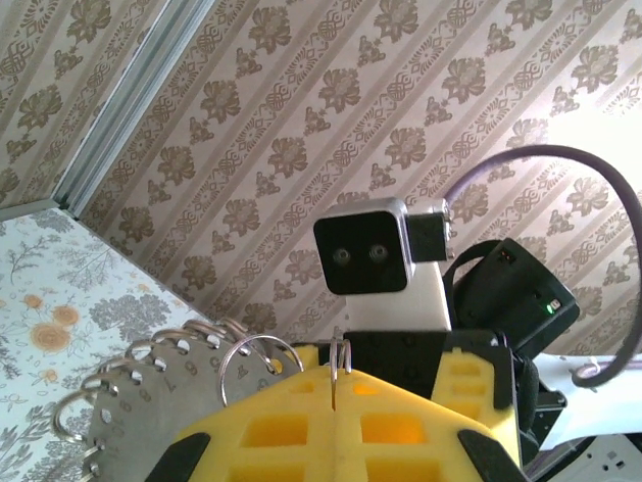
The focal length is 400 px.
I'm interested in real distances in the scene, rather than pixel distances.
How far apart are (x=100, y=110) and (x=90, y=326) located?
0.346m

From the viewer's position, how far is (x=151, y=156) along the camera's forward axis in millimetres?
685

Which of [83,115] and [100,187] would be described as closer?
[83,115]

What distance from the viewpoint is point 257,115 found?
2.139 ft

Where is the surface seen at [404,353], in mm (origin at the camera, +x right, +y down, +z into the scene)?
(39, 52, 183)

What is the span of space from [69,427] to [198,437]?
431mm

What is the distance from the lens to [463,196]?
0.662 m

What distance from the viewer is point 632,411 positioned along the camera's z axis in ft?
1.021

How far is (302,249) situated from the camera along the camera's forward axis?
70.8cm

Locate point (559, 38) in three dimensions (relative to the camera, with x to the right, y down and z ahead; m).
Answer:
(0.359, -0.304, 0.587)

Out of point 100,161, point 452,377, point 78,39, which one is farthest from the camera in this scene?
point 100,161

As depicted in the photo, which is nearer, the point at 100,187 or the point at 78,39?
the point at 78,39

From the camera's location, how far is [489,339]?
16.1 cm

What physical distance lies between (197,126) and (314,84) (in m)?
0.207

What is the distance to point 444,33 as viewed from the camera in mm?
597

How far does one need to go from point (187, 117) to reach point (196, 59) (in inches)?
3.64

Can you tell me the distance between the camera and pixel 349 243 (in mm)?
186

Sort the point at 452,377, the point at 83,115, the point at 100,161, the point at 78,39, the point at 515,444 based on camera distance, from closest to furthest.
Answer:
the point at 515,444 → the point at 452,377 → the point at 78,39 → the point at 83,115 → the point at 100,161

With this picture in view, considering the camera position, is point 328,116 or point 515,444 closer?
point 515,444

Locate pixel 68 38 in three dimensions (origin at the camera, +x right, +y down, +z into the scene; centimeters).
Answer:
(-30.1, -24.2, 47.4)

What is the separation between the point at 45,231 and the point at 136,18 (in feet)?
1.082

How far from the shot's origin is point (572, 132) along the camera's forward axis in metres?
0.621

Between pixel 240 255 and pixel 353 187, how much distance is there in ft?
0.779
